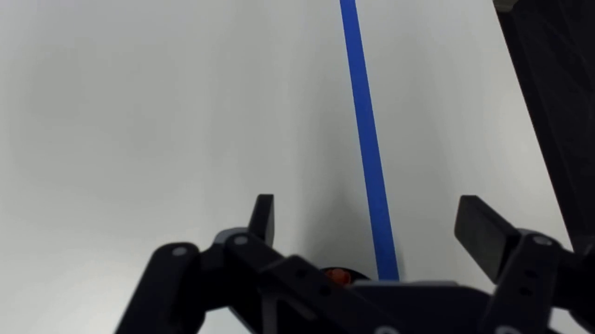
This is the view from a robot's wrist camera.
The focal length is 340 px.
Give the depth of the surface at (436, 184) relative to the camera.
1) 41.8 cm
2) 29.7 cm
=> 1)
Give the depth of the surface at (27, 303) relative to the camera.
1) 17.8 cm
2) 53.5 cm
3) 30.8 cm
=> 3)
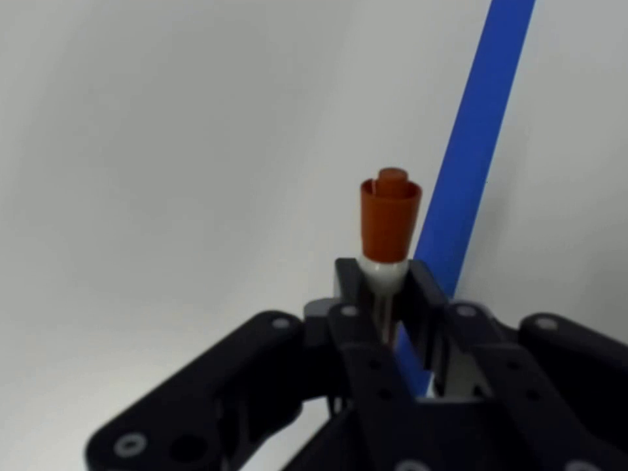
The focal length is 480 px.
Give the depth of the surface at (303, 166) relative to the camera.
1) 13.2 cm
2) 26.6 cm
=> 2)
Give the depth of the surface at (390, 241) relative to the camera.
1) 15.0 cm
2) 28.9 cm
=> 1)
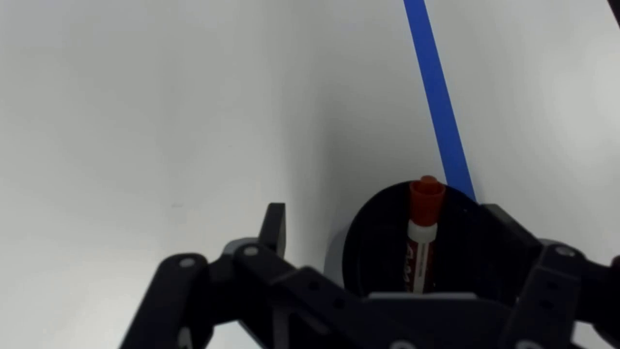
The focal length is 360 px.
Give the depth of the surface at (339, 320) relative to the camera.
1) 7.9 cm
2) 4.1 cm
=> 1)
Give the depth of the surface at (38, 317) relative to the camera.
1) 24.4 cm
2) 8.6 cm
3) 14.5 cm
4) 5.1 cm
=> 1)
